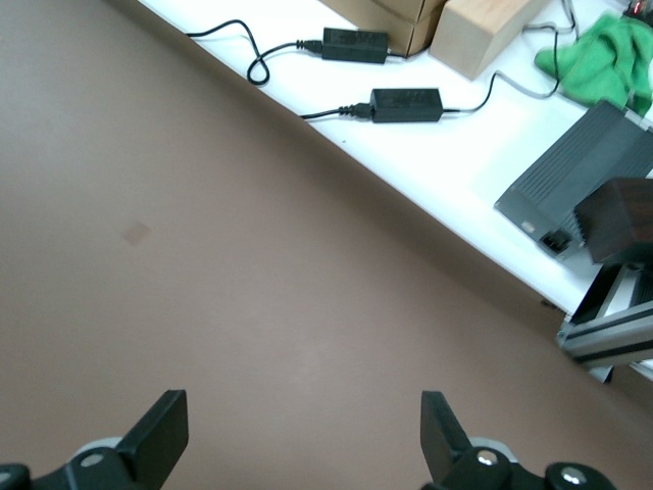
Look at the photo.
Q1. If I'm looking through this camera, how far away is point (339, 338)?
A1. 18.4 inches

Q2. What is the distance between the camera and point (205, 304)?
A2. 18.6 inches

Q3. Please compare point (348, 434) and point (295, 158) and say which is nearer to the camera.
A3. point (348, 434)

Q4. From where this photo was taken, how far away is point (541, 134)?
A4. 24.1 inches

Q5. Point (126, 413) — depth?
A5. 16.6 inches

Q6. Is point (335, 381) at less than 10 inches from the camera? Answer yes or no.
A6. no

